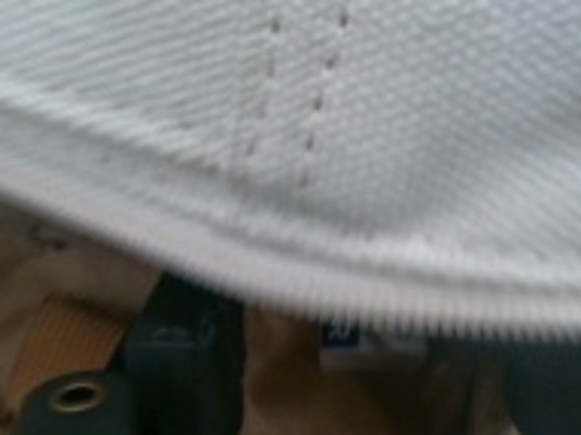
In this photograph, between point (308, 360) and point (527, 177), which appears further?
point (308, 360)

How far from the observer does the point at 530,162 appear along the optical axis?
0.057 meters

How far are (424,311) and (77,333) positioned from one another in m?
0.065

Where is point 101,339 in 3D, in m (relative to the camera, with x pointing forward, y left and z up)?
(0.101, 0.029, -0.019)

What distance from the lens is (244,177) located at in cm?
5.9

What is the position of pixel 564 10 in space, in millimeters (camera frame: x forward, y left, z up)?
(54, -23, 17)

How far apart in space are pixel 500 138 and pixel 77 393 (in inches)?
1.93

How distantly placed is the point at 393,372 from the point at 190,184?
0.069 m

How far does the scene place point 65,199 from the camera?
0.067m

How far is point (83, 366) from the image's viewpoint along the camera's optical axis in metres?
0.097

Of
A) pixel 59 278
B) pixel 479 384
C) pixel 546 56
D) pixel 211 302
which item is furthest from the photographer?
pixel 59 278

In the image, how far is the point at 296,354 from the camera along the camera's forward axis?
0.377 ft

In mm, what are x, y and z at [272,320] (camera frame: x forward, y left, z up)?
(113, 3, -18)

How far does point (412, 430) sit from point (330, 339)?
0.070 feet

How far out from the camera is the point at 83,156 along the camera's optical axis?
64 millimetres

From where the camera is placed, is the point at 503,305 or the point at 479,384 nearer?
the point at 503,305

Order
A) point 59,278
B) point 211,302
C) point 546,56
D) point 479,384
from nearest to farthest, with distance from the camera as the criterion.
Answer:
point 546,56, point 211,302, point 479,384, point 59,278

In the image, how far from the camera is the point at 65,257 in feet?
0.423

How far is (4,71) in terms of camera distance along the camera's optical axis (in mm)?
64

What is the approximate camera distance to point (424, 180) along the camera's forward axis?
0.057 meters

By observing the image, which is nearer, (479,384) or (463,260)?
(463,260)

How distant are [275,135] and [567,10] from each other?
26 millimetres
